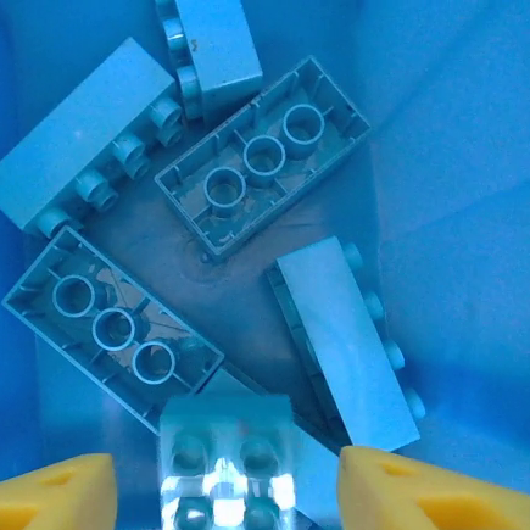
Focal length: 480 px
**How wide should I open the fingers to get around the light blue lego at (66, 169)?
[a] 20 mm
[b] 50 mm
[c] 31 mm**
c

